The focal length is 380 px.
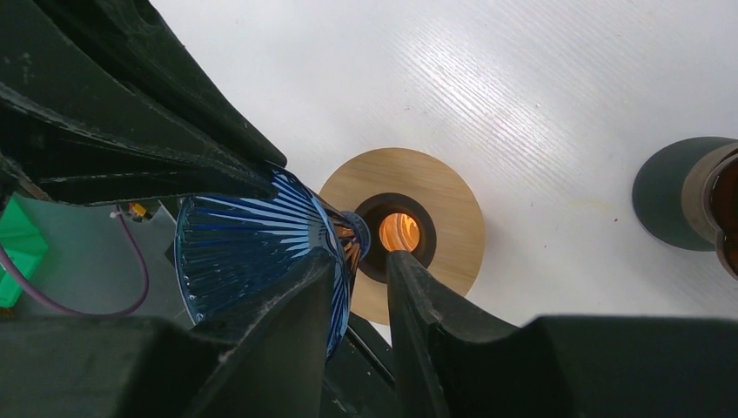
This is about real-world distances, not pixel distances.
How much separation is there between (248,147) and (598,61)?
32.1 cm

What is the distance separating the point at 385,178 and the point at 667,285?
264 mm

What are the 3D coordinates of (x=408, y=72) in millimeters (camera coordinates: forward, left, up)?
(382, -43, 137)

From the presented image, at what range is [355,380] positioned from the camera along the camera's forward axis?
0.423 meters

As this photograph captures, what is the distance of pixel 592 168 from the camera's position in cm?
32.9

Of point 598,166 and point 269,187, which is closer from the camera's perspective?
point 269,187

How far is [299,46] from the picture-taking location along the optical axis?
0.425 meters

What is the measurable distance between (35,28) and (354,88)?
345mm

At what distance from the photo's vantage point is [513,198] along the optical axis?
354 millimetres

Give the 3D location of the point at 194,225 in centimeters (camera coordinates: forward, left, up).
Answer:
(16.9, 7.7, -0.8)

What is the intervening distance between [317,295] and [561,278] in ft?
1.017

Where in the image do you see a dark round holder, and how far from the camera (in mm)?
[674,196], 260 mm

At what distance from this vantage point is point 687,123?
0.302 metres

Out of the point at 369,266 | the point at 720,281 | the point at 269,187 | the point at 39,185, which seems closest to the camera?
the point at 39,185

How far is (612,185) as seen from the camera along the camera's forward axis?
324 mm

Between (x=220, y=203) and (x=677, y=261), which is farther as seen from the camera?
(x=677, y=261)

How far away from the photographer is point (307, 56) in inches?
16.62

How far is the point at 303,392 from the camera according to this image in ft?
0.262
